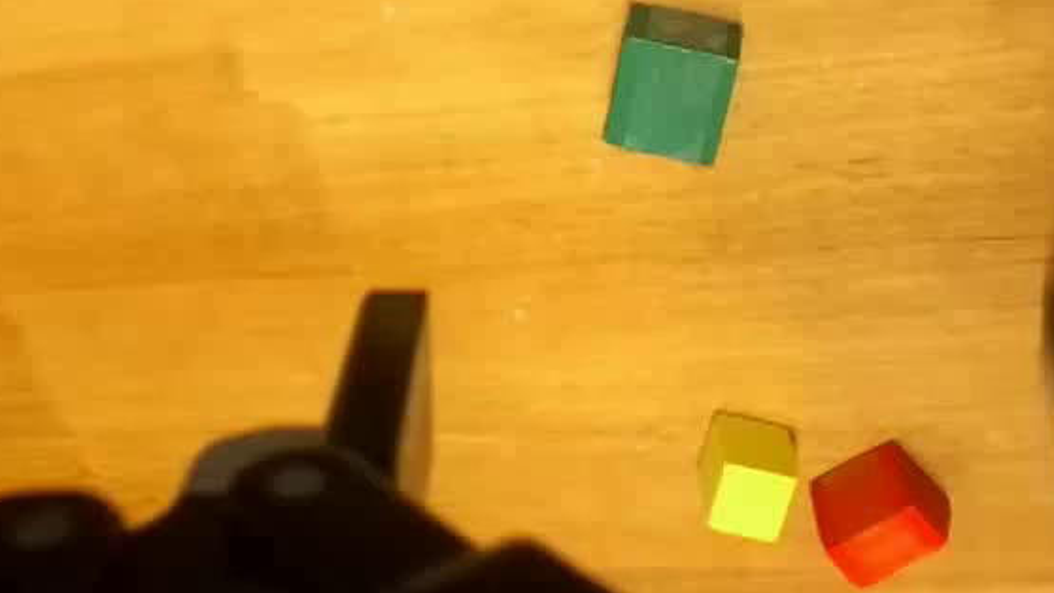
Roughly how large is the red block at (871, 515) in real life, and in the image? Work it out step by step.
True size ≈ 4.8 cm
Edge pixels: (823, 542), (934, 482)
Apparent size = sqrt((934 - 823)^2 + (542 - 482)^2) = 126 px
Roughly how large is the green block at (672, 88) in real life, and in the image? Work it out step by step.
True size ≈ 4.6 cm
Edge pixels: (659, 156), (687, 13)
Apparent size = sqrt((687 - 659)^2 + (156 - 13)^2) = 146 px
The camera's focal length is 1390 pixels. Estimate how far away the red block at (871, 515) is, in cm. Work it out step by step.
Depth = focal length * true size / apparent size = 1390 * 4.8 / 126 = 53.0 cm
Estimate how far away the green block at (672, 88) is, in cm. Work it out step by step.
Depth = focal length * true size / apparent size = 1390 * 4.6 / 146 = 43.8 cm
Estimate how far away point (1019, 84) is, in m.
0.45
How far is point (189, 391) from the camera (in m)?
0.57
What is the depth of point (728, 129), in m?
0.47
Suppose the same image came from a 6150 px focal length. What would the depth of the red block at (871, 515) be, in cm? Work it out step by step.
Depth = focal length * true size / apparent size = 6150 * 4.8 / 126 = 234.3 cm
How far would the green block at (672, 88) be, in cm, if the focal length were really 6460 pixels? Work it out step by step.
Depth = focal length * true size / apparent size = 6460 * 4.6 / 146 = 203.5 cm
